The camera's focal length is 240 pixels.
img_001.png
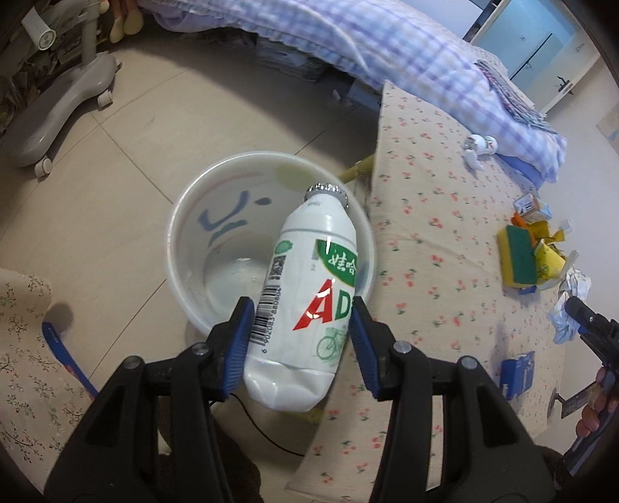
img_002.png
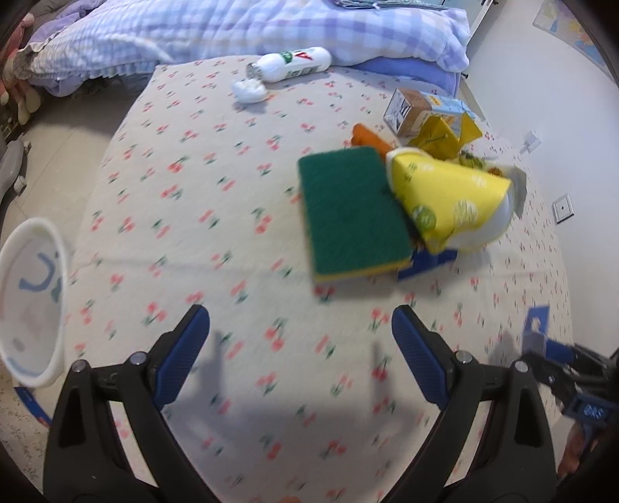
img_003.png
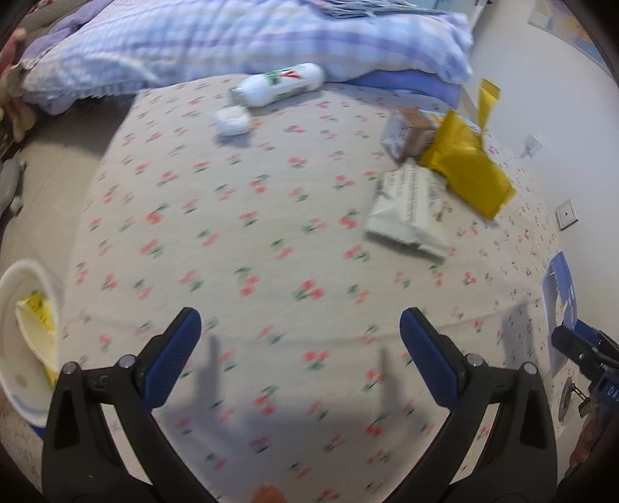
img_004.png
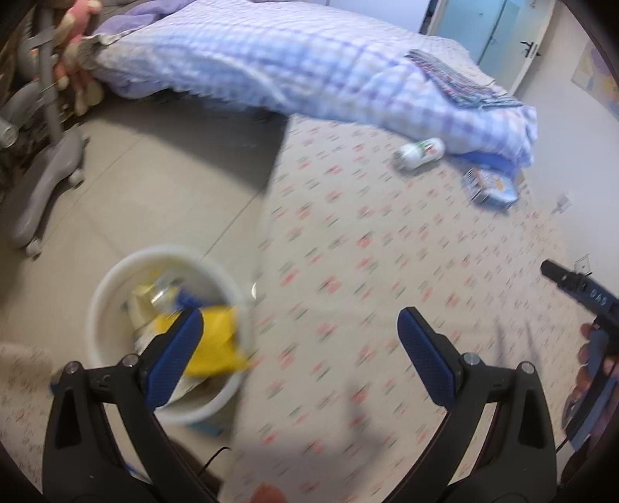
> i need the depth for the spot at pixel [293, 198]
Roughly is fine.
0.28 m.
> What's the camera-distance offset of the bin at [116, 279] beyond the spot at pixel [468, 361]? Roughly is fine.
0.15 m.
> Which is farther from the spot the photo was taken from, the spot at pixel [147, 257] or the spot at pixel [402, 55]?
The spot at pixel [402, 55].
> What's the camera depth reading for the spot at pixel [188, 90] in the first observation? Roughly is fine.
0.61 m.
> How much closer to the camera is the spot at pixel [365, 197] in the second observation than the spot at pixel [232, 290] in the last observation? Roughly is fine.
0.08 m.
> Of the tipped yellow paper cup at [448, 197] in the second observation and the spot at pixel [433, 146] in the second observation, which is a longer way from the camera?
The spot at pixel [433, 146] in the second observation.
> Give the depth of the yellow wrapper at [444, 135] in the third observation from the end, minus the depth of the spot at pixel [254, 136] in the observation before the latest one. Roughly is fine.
-0.04 m.
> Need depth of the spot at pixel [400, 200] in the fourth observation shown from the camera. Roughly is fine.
0.29 m.
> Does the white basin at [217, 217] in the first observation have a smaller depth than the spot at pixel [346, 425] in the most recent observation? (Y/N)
N.
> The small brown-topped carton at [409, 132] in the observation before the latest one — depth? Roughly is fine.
0.18 m.
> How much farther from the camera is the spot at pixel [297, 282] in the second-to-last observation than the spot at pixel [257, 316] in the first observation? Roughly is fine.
0.05 m.
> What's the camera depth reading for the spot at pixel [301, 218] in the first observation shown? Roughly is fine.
0.12 m.
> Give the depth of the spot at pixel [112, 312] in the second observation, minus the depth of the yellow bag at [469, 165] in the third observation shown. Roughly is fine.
-0.06 m.
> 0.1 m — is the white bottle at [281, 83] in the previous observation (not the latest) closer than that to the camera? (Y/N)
N.
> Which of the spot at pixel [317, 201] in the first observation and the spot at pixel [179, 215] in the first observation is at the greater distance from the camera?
The spot at pixel [179, 215] in the first observation.
